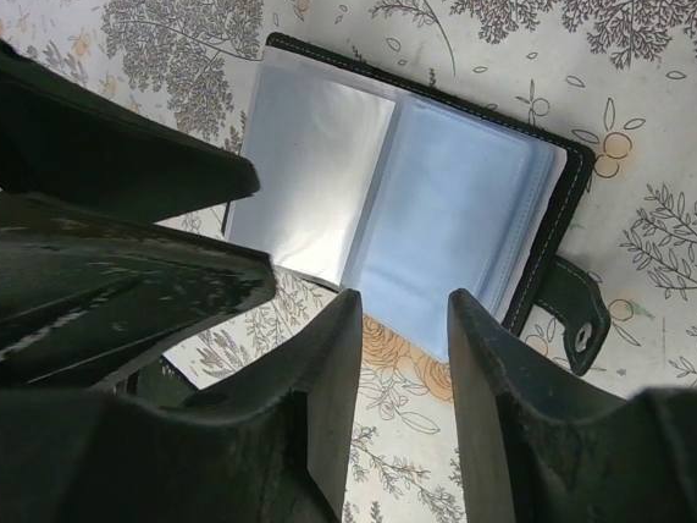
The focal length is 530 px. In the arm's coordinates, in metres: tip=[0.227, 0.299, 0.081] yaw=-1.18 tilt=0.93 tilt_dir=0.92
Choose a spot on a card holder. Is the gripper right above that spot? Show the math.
Card holder: at (414, 204)
Where the gripper would land: (497, 268)
Error right in the image: about -0.037 m
Error up in the image: about 0.023 m
Image right, in the arm's axes = (cos(yaw), sin(yaw)) = (cos(-1.18), sin(-1.18)) = (0.381, -0.925)
Image up, in the arm's axes = (-sin(yaw), cos(yaw)) = (0.925, 0.381)
Move = error right * image right + error up * image up = -0.037 * (0.381, -0.925) + 0.023 * (0.925, 0.381) = (0.007, 0.043) m
Target = tip + move = (0.227, 0.299) + (0.007, 0.043) = (0.234, 0.342) m
Distance to move = sqrt(0.007^2 + 0.043^2) = 0.044 m
Lined up (within 0.02 m)? 0.044 >= 0.02, so no
